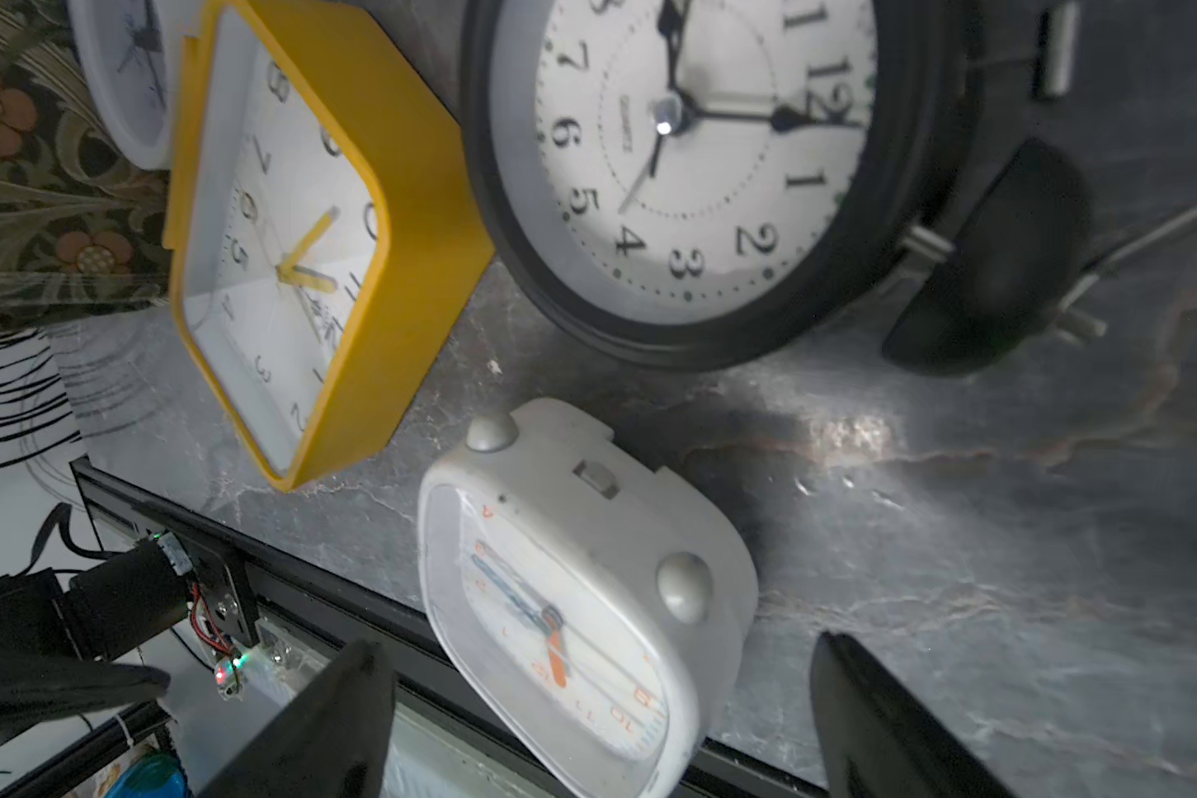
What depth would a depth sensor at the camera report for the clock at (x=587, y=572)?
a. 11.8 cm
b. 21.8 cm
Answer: a
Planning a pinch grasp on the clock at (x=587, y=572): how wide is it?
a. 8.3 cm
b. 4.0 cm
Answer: a
